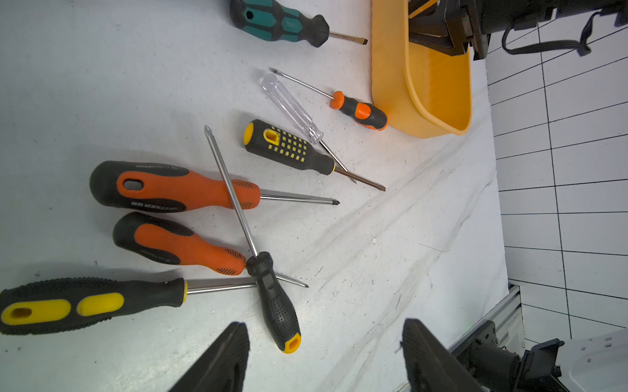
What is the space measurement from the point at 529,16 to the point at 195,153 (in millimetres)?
296

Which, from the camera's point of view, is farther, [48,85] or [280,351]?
[280,351]

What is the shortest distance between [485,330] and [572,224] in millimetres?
321

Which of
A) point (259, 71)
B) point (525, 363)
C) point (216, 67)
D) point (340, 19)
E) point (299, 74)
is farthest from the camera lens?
point (525, 363)

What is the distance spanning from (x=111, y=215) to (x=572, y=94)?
2.693 feet

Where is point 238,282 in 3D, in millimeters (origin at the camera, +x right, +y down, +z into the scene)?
(-63, 69, 198)

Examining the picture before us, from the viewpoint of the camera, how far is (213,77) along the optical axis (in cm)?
19.6

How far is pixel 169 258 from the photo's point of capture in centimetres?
15.3

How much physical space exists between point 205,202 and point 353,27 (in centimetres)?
27.9

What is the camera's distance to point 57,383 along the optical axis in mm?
136

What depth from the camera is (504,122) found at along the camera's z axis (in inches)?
23.85

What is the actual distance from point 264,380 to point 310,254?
0.110 meters

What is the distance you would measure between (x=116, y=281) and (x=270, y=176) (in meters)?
0.128

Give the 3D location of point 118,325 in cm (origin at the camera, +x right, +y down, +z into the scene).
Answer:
(-12.7, 7.9, 15.2)

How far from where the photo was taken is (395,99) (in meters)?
0.279

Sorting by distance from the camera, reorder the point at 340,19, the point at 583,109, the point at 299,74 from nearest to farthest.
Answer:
the point at 299,74 → the point at 340,19 → the point at 583,109

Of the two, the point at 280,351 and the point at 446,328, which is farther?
the point at 446,328

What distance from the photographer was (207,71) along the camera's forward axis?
193 mm

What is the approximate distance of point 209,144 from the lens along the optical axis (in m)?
0.181

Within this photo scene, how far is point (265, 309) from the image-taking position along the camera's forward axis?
19.1cm

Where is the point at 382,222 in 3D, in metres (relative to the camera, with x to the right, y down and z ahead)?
(0.093, 0.033, 0.309)

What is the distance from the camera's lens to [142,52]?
16.9 centimetres

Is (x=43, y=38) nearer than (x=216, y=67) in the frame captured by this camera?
Yes
